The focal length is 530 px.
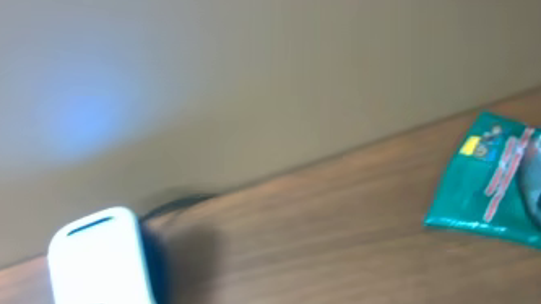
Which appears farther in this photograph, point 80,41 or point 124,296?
point 124,296

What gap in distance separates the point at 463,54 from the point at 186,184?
1.064 ft

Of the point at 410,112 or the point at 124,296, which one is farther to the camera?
the point at 410,112

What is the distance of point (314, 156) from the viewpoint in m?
0.585

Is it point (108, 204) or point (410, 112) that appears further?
point (108, 204)

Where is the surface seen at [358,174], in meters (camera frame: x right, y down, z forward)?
(0.096, 0.025, 0.559)

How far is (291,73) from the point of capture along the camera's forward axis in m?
0.492

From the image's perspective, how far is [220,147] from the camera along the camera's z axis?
1.837 ft

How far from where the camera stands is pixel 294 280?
1.685ft

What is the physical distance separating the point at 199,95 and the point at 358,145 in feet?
0.603

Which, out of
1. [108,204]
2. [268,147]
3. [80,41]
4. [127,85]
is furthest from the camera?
[108,204]

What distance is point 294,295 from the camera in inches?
19.84

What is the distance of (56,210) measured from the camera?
2.008 feet

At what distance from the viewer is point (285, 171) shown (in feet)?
1.965

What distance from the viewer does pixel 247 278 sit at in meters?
0.537

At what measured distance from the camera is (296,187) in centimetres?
58.1

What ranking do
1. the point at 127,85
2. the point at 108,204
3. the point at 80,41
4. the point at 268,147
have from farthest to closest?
1. the point at 108,204
2. the point at 268,147
3. the point at 127,85
4. the point at 80,41

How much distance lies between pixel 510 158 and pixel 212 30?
0.963 ft

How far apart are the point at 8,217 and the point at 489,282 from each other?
510 mm

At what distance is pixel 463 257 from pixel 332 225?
13.7 centimetres

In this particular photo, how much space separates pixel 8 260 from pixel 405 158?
49.3 centimetres

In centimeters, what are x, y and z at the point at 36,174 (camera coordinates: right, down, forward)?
(-23.3, 2.4, 56.6)

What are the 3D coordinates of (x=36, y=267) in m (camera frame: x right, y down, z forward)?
(-0.277, 0.139, 0.663)
